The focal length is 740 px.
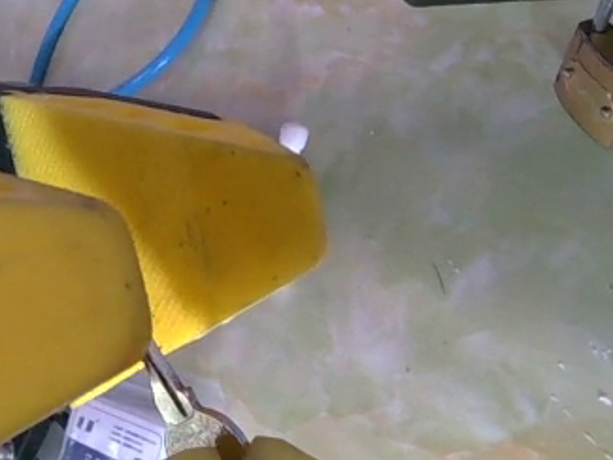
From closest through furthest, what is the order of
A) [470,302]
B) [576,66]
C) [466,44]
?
[576,66]
[470,302]
[466,44]

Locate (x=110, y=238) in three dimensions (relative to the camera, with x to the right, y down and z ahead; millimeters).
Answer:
(-20, 1, 74)

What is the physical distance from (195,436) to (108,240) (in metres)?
0.032

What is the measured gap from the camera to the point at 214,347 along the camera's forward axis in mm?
313

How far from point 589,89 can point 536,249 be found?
5.1cm

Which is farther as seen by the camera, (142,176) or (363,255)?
(363,255)

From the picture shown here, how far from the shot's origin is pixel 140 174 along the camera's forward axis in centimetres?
11.6

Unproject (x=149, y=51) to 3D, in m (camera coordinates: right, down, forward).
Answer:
(-0.090, -0.102, 0.411)

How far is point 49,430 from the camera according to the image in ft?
1.217

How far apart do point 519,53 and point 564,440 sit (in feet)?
0.421

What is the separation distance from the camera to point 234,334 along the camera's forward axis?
308 millimetres

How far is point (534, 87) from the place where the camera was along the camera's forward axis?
25.5 cm

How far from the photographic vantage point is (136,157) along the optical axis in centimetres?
11.6

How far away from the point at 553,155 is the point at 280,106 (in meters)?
0.129

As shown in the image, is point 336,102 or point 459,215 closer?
point 459,215

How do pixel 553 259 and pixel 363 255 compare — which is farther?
pixel 363 255

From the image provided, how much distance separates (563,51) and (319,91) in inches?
4.04

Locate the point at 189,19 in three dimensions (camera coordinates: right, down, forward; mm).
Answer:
(-62, -112, 381)

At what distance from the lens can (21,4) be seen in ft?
1.809

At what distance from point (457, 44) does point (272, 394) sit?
0.150 metres

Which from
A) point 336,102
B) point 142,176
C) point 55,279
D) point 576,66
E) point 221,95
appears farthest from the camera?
point 221,95

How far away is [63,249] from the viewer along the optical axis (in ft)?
0.230

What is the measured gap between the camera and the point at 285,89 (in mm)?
332
